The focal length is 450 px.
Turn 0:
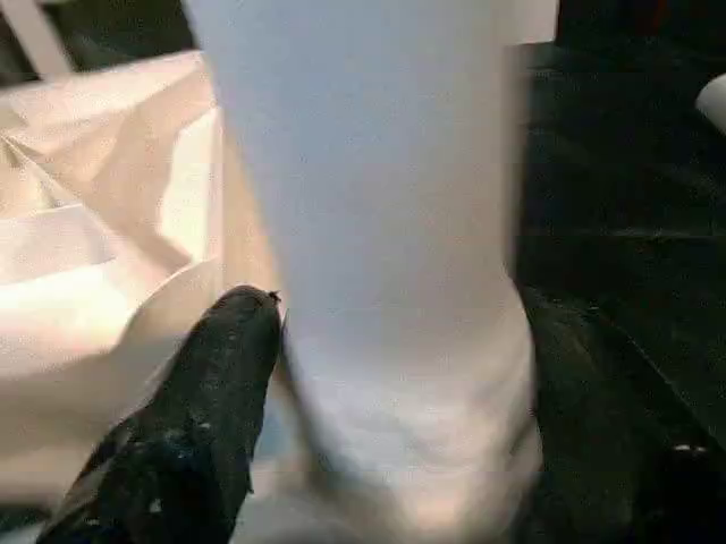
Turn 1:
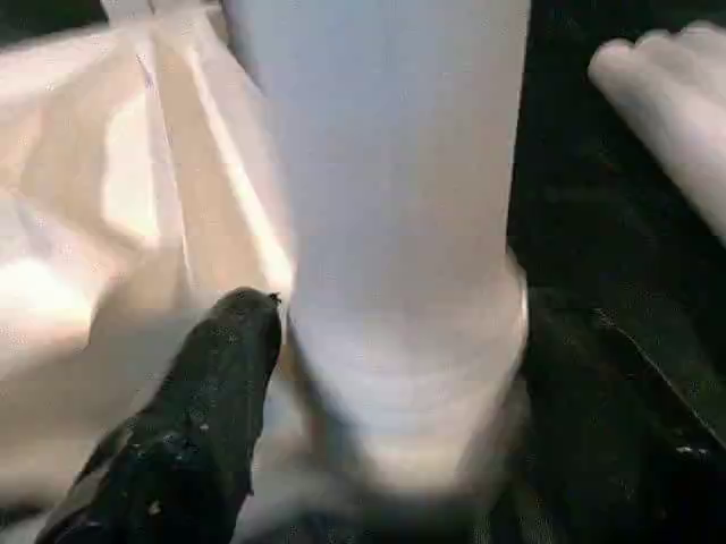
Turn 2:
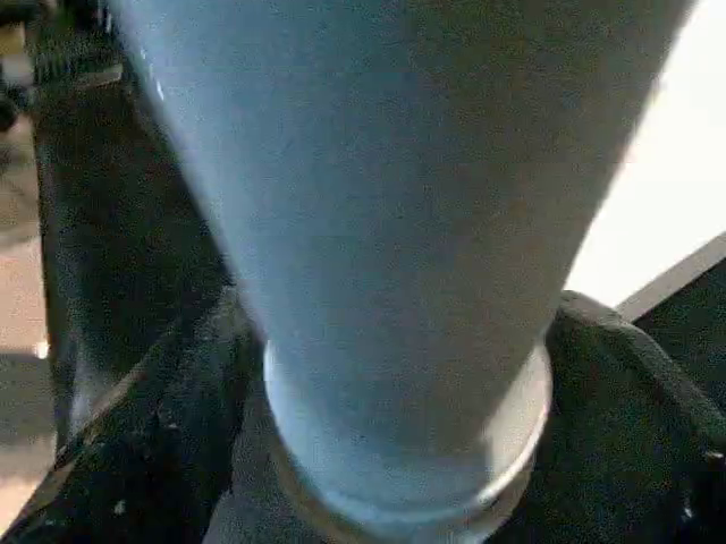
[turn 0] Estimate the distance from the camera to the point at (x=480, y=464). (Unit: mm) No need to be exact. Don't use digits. seventy-three millimetres
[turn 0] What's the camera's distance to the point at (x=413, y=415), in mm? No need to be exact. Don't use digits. seventy millimetres
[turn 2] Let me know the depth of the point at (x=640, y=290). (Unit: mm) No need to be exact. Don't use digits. one hundred sixty-four millimetres
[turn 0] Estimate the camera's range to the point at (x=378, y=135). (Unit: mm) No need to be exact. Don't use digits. fifty-four millimetres
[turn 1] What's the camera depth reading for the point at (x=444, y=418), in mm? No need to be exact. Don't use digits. seventy-three millimetres
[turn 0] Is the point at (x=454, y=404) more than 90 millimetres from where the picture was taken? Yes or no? no
